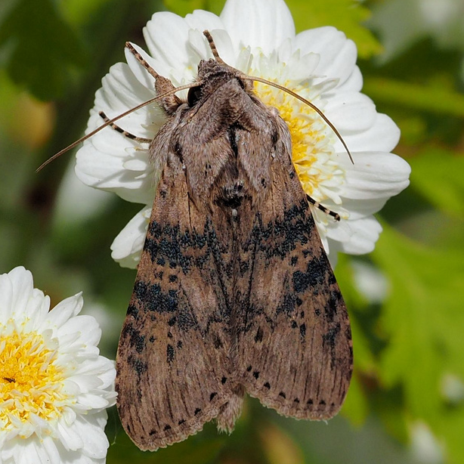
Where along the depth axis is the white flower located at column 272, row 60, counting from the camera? 7.6 cm
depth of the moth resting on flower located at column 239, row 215 7.7 cm
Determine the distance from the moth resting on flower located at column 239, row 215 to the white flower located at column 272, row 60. 0.9 cm
